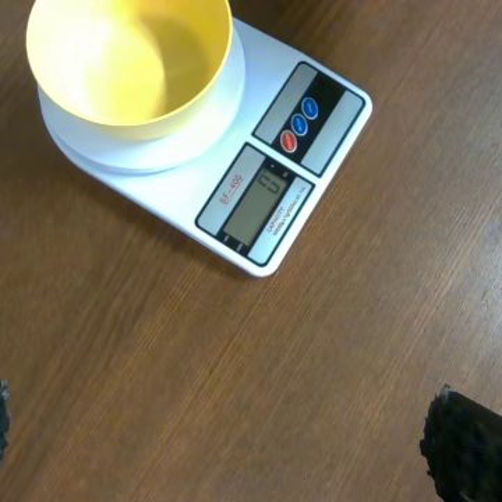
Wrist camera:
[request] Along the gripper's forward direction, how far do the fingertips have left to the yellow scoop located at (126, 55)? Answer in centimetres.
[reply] 26
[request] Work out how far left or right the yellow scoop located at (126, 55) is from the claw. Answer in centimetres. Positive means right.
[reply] -7
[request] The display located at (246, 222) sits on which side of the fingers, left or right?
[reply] right
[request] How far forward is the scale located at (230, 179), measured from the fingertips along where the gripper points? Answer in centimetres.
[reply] 22
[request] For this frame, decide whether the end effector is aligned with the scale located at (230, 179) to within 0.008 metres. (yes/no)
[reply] No.
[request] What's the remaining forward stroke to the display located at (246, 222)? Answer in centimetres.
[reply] 21
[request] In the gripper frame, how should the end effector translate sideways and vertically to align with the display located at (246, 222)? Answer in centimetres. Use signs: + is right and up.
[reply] (1, -4)
